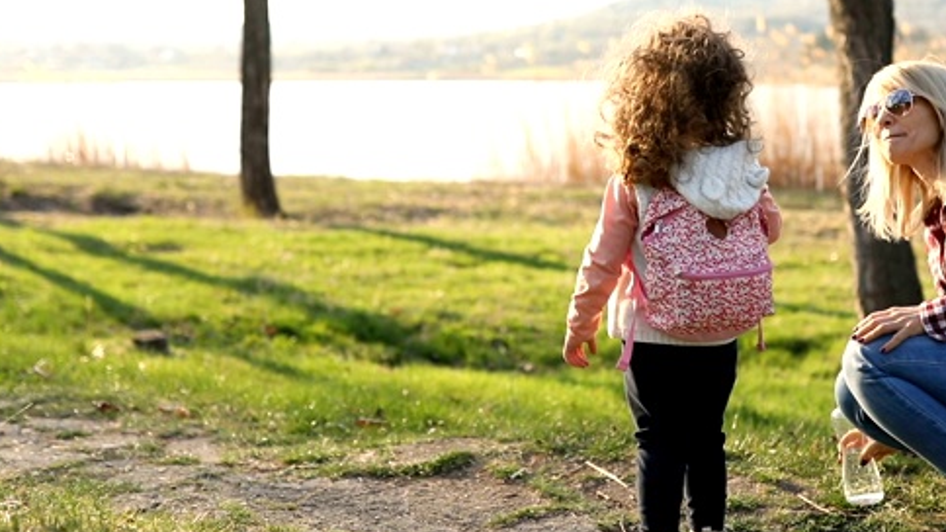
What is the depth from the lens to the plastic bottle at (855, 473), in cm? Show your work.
Edges: (838, 407), (858, 506)
Real size parallel to the image plane ≈ 34.7 cm
Size in the image = √((858 − 838)² + (506 − 407)²) = 101 px
Focal length ≈ 1370 px
Distance = focal length × real size / size in the image = 1370 × 34.7 / 101 = 470.7 cm
